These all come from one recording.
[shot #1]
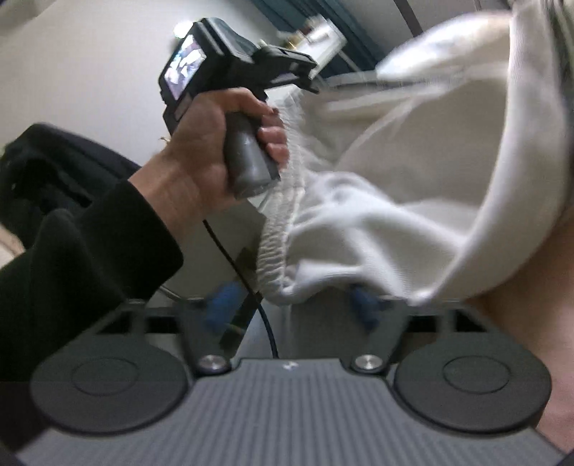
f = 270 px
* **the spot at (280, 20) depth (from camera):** 143.7 centimeters
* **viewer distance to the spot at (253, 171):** 21.9 centimeters
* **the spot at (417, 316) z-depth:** 7.8 centimeters
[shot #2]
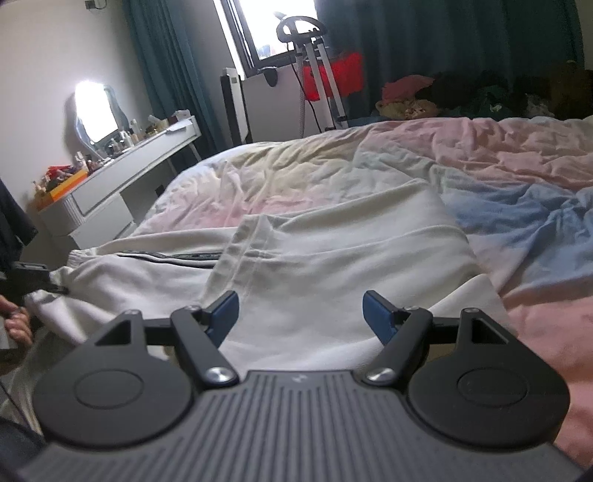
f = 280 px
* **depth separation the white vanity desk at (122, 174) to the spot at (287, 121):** 54.6 centimeters
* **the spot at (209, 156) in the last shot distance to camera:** 191.1 centimeters
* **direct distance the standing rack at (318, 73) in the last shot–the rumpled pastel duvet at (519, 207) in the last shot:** 98.6 centimeters
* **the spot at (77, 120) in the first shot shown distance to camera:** 89.7 centimeters
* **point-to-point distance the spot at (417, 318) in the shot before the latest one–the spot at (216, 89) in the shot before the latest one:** 24.8 centimeters
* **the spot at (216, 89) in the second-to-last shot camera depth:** 22.7 centimeters
